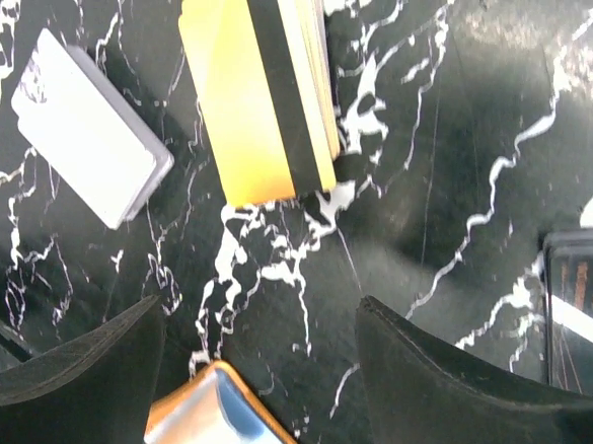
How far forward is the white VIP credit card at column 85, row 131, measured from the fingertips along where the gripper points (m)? 0.116
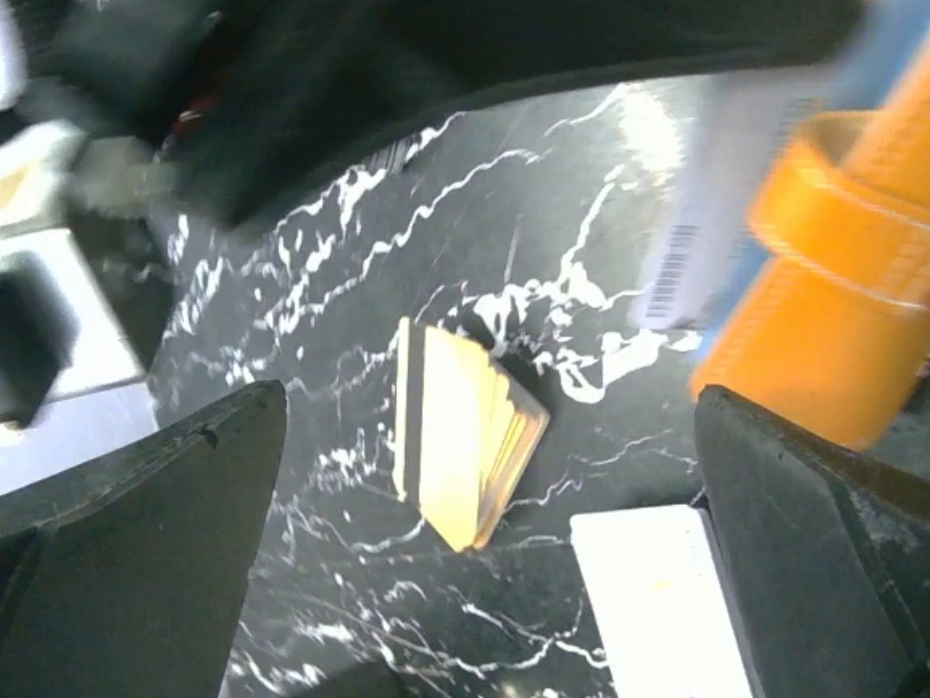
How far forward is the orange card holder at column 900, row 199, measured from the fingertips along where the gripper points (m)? 0.015
